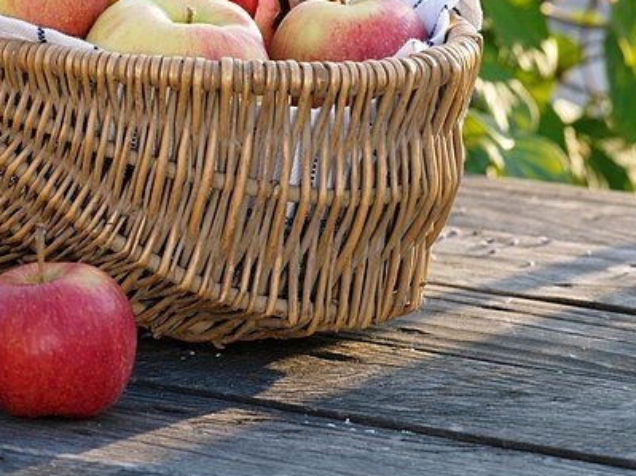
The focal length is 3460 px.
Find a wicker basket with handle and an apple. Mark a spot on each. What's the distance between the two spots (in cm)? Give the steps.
Wicker basket with handle: pixel (18, 112), depth ≈ 148.3 cm
Apple: pixel (179, 24), depth ≈ 149.6 cm
Difference in the image plane ≈ 8.0 cm
Depth difference = 149.6 − 148.3 = 1.3 cm
Distance = √(difference in the image plane² + depth difference²) = √(8.0² + 1.3²) = 8.1 cm
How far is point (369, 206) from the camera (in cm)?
148.9
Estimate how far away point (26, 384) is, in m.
1.419
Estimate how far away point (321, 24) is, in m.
1.524
